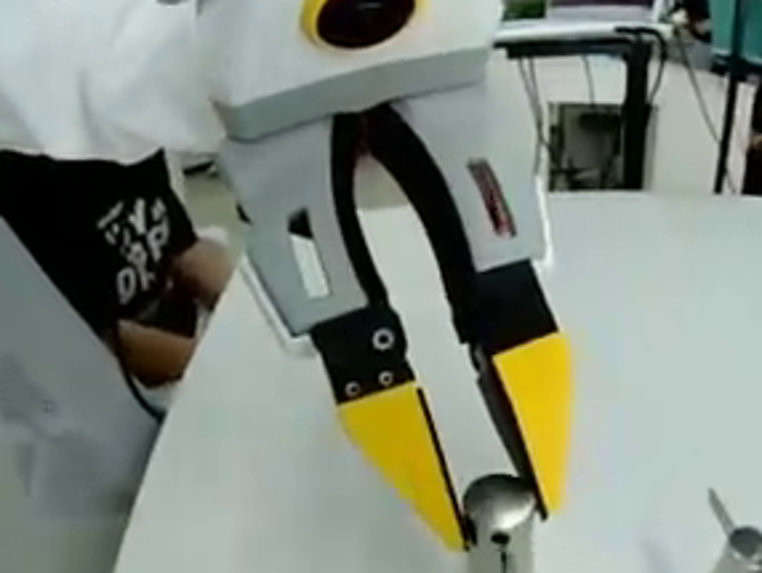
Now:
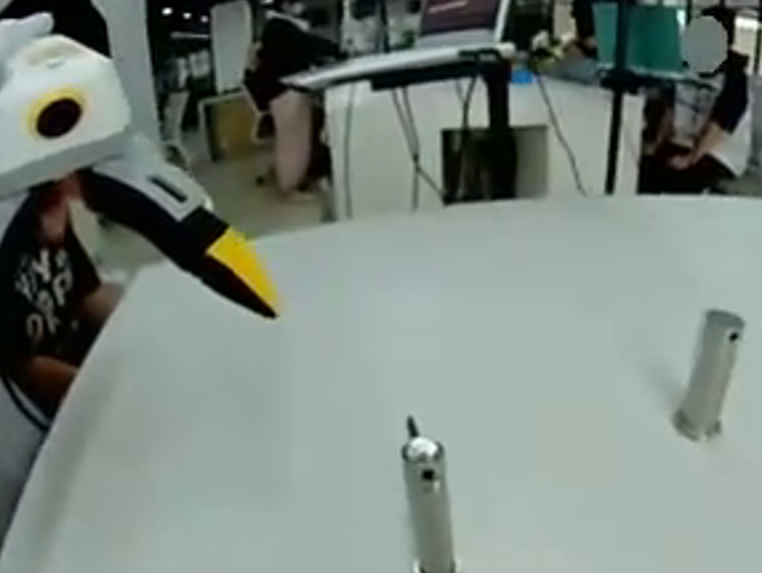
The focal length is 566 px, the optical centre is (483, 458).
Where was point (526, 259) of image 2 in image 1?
[703, 264]
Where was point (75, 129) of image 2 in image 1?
moved
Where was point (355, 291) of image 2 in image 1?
hidden
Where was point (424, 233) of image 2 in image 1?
[586, 220]
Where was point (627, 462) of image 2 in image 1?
out of view
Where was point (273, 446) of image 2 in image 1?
[468, 472]
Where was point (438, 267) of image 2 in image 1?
[613, 263]
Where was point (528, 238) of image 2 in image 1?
[699, 239]
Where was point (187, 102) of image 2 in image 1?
hidden
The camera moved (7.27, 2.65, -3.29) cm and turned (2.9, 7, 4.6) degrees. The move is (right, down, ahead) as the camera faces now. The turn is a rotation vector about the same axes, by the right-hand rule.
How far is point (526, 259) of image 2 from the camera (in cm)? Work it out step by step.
In image 1: (703, 264)
Lens distortion: too large to triangulate
Depth by eye ~ 45.5 cm
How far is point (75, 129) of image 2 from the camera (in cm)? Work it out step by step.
In image 1: it moved, so can't triangulate
Depth by eye ~ 16.9 cm
